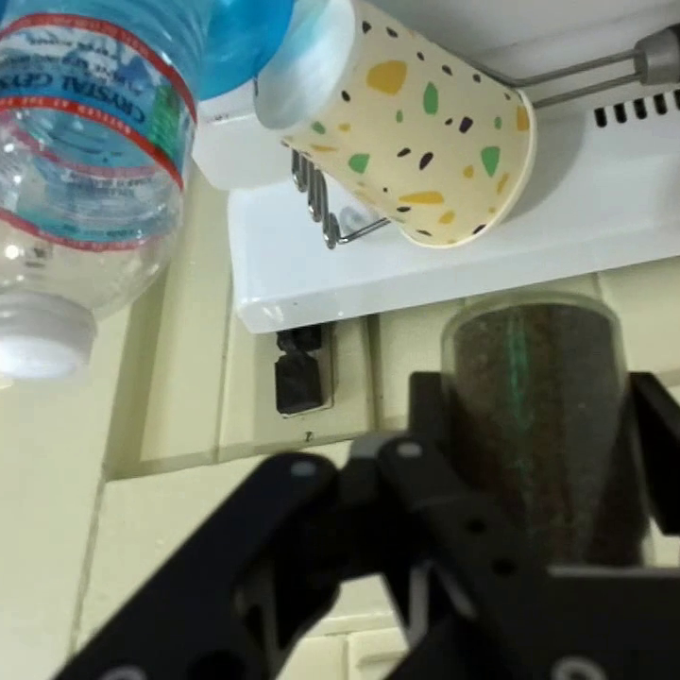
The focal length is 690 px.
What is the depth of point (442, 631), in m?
0.086
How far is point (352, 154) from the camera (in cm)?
28.1
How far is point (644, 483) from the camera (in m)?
0.144
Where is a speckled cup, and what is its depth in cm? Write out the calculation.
Position in the image: (407, 124)
Edge pixels: (277, 56), (517, 196)
Size in the image = √((517 − 277)² + (196 − 56)²) = 278 px
Real size ≈ 12.2 cm
Depth = focal length × real size ÷ size in the image = 690 × 12.2 ÷ 278 = 30.3 cm
